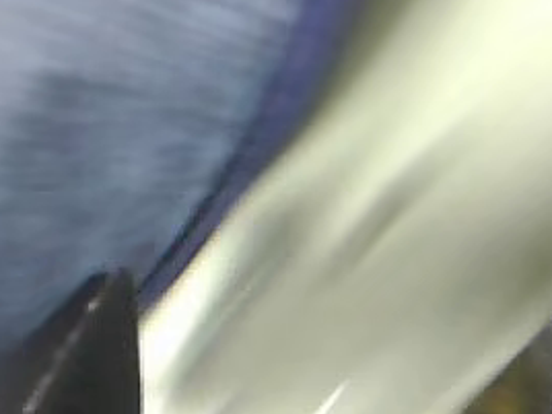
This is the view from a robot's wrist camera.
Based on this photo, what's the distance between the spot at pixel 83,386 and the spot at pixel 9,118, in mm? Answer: 47 mm
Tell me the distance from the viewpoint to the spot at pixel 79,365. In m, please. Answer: 0.098 m
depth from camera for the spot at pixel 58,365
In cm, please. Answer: 9.6 cm
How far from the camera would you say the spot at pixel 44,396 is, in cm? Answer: 9.1 cm
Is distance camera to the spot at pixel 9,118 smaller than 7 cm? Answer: no
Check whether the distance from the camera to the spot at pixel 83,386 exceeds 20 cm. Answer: no
